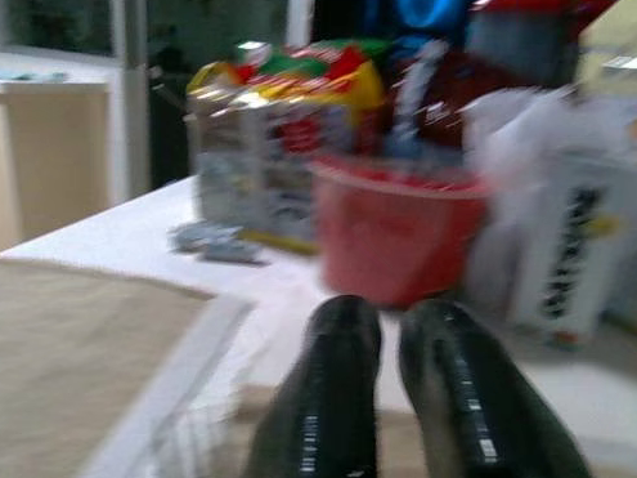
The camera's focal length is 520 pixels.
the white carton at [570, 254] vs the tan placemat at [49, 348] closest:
the tan placemat
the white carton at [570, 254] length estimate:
11 centimeters
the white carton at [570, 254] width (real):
5 centimeters
